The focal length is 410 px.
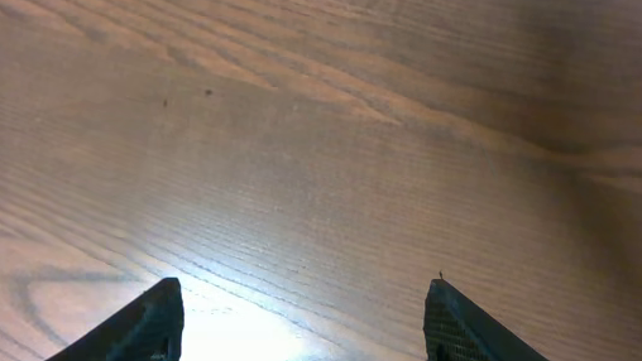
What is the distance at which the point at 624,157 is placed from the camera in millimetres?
319

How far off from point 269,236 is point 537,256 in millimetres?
204

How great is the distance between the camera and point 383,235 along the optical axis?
323 mm

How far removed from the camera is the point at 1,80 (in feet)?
1.152

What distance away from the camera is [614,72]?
32.4 centimetres

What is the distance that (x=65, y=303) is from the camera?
33.1 cm

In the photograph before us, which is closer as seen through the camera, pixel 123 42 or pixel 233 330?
pixel 233 330

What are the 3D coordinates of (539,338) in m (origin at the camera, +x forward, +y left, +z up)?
(0.310, -0.159, -0.116)

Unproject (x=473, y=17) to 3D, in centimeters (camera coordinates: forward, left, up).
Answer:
(33.4, -12.5, 13.4)

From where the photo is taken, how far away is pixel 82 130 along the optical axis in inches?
13.50

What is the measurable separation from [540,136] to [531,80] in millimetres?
46

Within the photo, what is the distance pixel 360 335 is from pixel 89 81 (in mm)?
312

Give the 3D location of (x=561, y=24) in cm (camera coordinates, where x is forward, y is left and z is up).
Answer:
(33.0, -19.4, 12.6)

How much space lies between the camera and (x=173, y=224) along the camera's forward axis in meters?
0.332

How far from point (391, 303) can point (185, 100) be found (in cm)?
23.4

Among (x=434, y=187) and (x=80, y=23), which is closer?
(x=434, y=187)

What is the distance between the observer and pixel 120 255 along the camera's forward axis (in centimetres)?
33.2

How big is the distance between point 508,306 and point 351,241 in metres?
0.124

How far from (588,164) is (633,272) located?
0.274 ft

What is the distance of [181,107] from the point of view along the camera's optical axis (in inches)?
13.40
